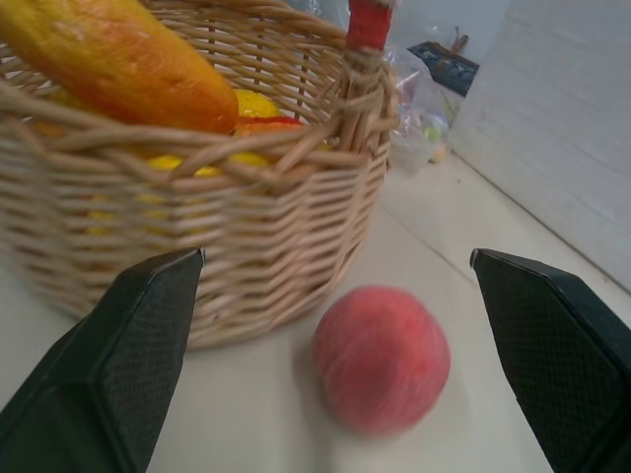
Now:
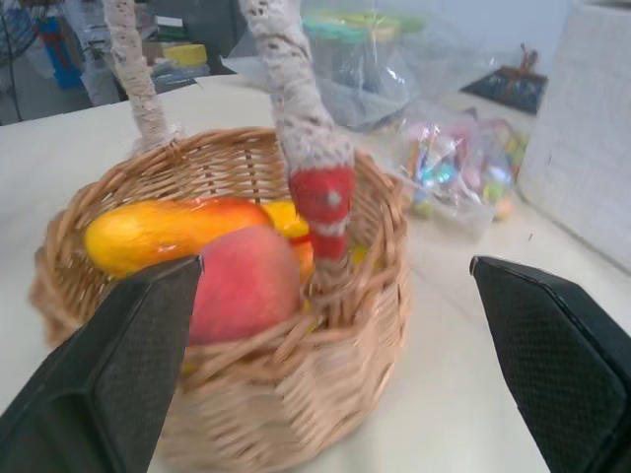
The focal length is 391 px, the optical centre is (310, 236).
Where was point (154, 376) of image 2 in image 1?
on the gripper
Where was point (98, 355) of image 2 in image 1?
on the gripper
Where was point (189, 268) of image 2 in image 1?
on the gripper
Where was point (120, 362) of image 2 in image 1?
on the gripper
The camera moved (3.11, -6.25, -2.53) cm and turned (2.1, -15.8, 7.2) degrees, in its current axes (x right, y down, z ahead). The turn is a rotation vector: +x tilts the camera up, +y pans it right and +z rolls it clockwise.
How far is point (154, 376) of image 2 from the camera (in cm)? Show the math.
Same point in image 1: it moves with the camera, so can't triangulate
Depth ~ 7.2 cm
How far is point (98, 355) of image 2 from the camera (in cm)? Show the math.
Same point in image 1: it moves with the camera, so can't triangulate
Depth ~ 5.8 cm
